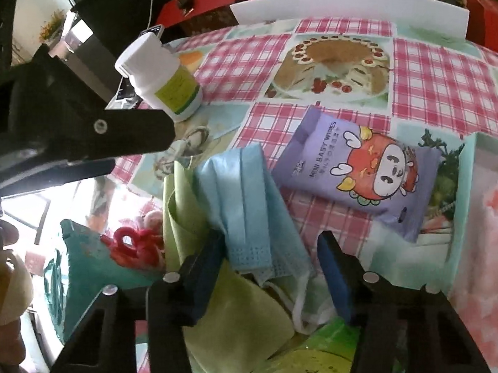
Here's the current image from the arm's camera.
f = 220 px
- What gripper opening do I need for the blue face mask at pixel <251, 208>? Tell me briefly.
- The estimated width of the blue face mask at pixel <251, 208> is 3.8 centimetres.
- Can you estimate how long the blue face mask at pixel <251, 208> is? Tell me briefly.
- Judging from the image, the blue face mask at pixel <251, 208> is about 8.1 centimetres long.
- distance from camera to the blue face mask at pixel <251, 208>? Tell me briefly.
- From the lens, the blue face mask at pixel <251, 208> is about 11.5 centimetres away.
